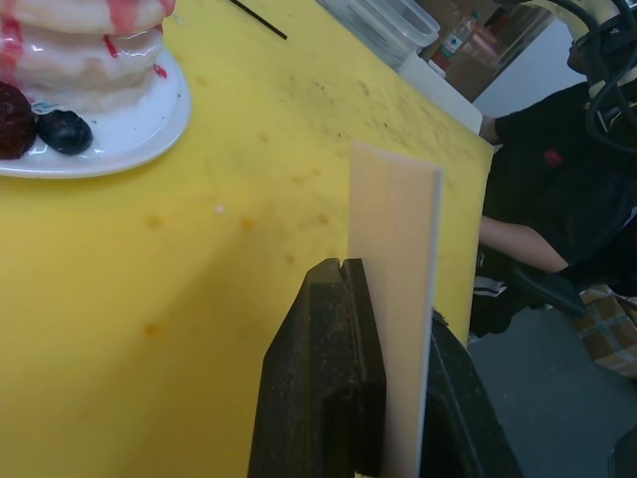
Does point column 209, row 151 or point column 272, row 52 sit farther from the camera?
That's point column 272, row 52.
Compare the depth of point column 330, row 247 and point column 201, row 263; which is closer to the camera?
Point column 201, row 263, it seems.
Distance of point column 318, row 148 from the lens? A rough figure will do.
The camera is 8 inches from point column 318, row 148.
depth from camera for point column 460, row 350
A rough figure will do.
I'd estimate 3 inches.
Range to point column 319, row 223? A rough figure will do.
Approximately 7 inches.
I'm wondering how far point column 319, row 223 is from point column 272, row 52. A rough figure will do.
It comes to 5 inches.
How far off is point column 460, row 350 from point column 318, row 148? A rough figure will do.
Approximately 6 inches.
